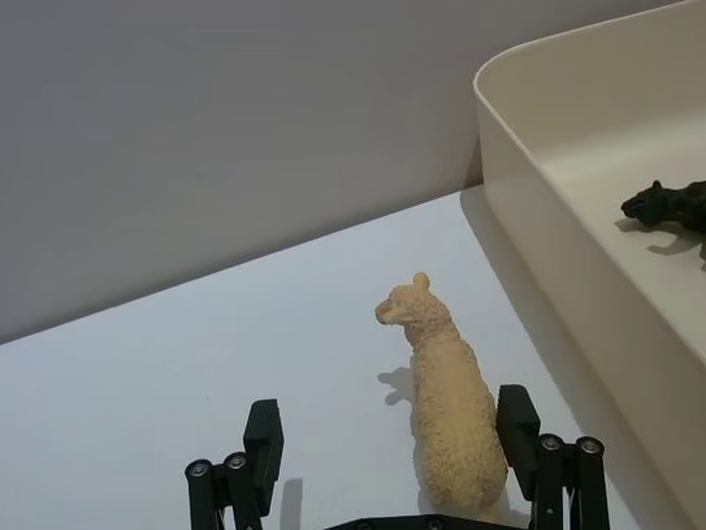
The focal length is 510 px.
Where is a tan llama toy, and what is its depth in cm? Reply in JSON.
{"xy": [447, 409], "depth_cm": 17.1}
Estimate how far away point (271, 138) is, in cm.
28.1
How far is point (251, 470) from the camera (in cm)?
15.4
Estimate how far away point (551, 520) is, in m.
0.134
